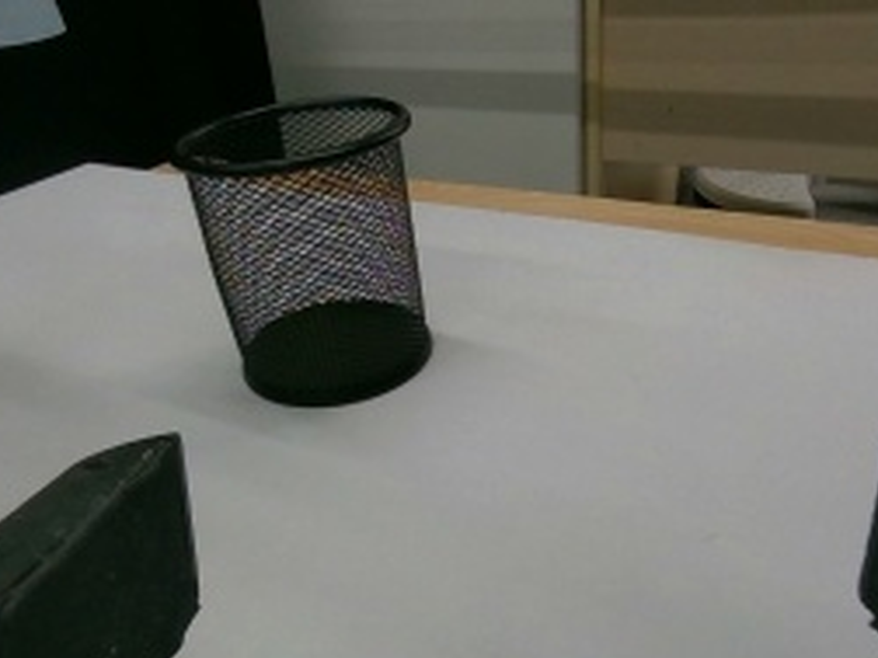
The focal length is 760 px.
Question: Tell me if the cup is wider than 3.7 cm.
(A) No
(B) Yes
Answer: B

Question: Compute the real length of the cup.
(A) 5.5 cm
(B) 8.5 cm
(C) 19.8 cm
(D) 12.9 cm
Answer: D

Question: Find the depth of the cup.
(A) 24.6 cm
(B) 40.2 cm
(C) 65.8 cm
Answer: A

